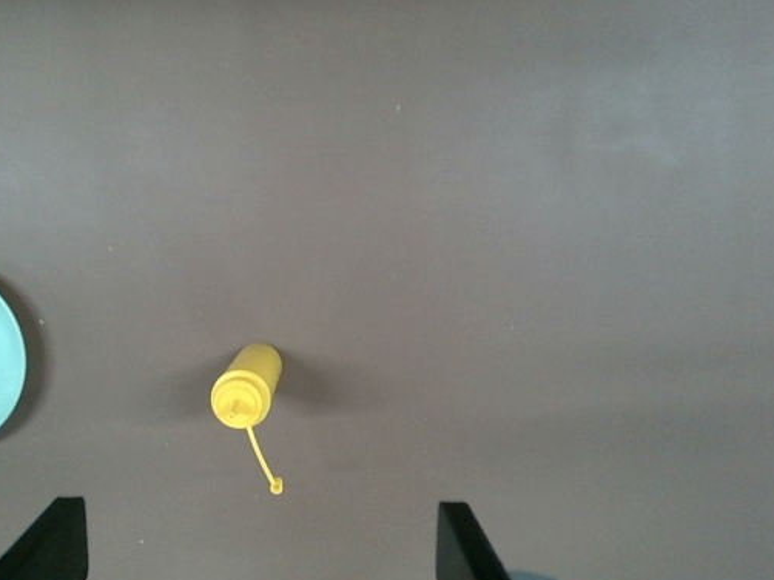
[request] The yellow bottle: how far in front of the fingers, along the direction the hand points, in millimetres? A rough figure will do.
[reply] 294
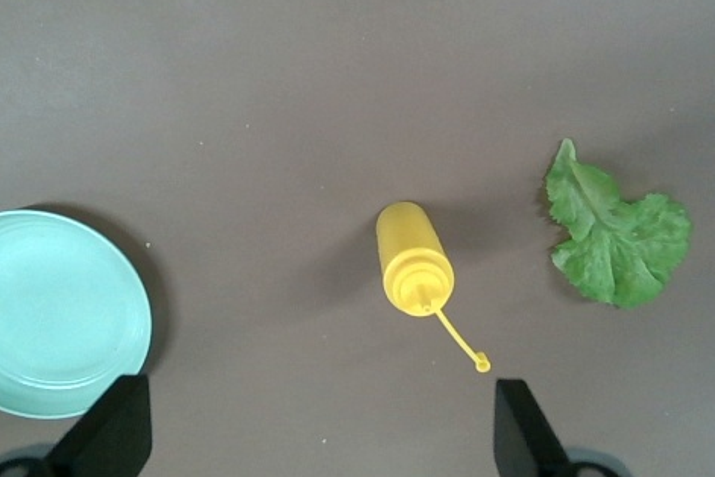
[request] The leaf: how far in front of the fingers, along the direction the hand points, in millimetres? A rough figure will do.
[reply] 365
